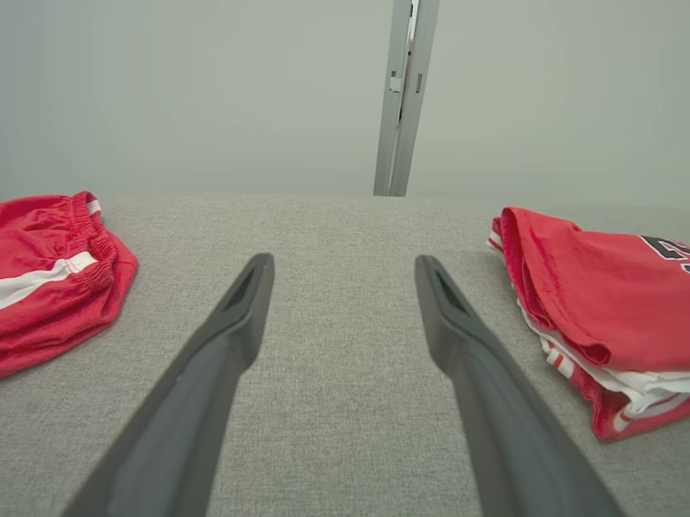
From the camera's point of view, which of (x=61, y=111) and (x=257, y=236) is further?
(x=61, y=111)

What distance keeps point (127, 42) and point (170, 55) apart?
0.08 m

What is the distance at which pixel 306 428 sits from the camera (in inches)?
8.16

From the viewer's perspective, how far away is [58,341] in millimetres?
226

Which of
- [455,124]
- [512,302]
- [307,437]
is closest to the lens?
[307,437]

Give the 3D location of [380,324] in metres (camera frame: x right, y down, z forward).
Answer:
(0.027, 0.050, 0.273)

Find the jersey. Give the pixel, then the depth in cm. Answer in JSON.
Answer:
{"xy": [624, 301], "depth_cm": 26.6}

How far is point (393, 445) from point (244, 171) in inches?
27.16

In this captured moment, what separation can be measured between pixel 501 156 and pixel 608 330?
0.63m

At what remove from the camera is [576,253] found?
292mm

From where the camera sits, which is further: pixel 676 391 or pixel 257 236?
pixel 257 236

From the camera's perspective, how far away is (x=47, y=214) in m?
0.34

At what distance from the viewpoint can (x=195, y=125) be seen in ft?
2.31

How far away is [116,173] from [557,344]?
870mm

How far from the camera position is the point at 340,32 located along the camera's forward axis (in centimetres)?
63.1

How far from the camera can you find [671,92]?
72.8 centimetres

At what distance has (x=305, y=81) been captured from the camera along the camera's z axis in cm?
67.4

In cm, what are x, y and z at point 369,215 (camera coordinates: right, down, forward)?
(3.1, -5.4, 43.2)
